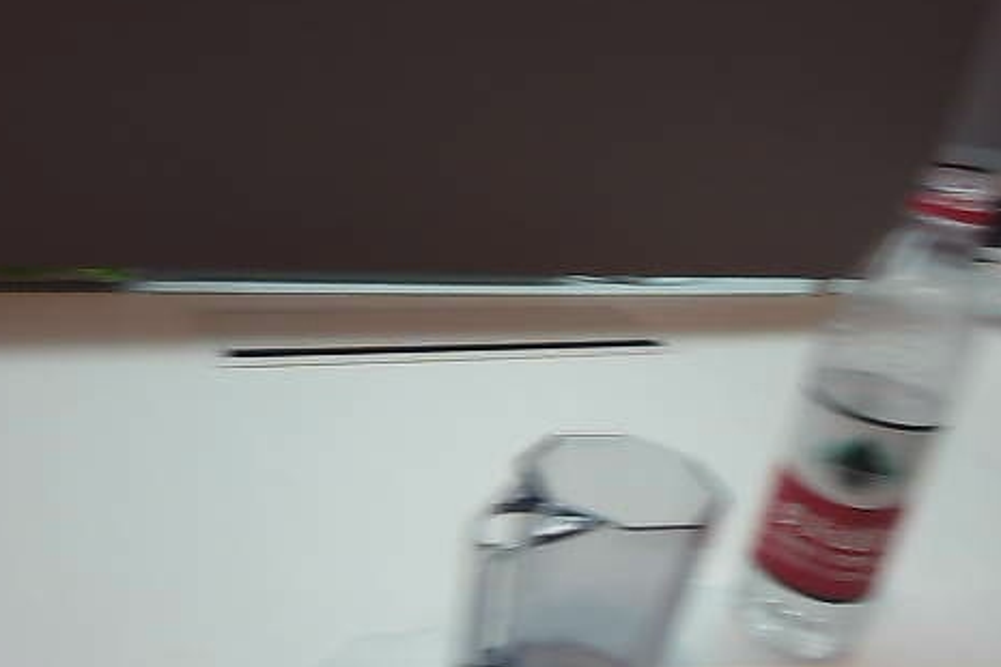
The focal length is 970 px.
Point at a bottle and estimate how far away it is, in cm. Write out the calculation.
Position in the image: (885, 369)
Edges: (778, 648), (953, 192)
Span in pixels = √((953 − 778)² + (648 − 192)²) = 488 px
Actual span ≈ 22.3 cm
Distance from the camera = focal length × actual span ÷ span in pixels = 970 × 22.3 ÷ 488 = 44.3 cm
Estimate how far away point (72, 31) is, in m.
0.68
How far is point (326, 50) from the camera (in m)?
0.75
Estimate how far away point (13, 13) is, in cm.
65.7
